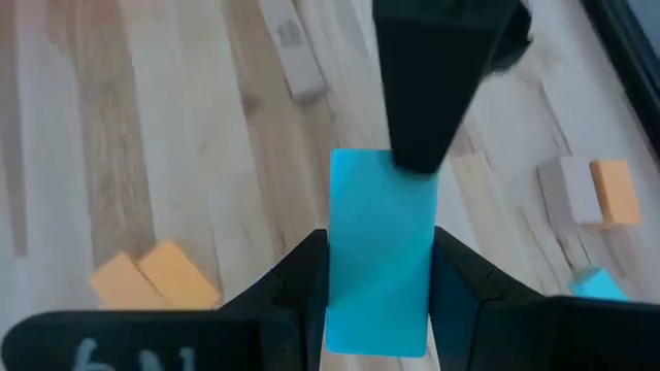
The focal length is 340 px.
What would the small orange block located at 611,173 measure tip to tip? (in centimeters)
approximately 5.8cm
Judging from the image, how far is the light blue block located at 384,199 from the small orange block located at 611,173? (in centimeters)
approximately 31.5cm
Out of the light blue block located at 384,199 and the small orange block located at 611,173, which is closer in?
the light blue block
